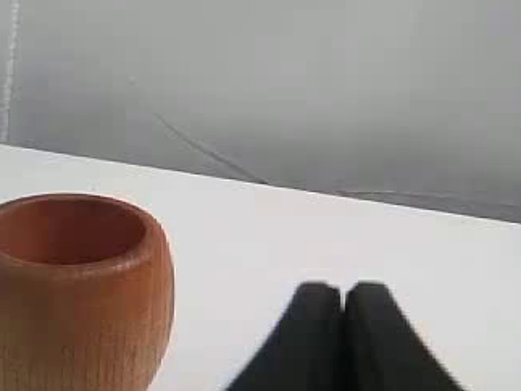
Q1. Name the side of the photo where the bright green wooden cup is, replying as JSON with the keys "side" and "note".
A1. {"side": "left", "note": "The wooden cup is reddish-brown, not bright green."}

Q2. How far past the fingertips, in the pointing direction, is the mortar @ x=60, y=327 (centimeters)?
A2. 20.4

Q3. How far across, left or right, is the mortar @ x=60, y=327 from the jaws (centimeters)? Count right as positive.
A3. -11.8

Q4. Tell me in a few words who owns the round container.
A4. Can't tell from the photo.

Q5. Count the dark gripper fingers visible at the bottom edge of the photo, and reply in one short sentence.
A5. Two dark gripper fingers are visible.

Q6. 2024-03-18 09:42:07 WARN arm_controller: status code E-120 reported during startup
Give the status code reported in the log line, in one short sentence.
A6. The reported status code is E-120.

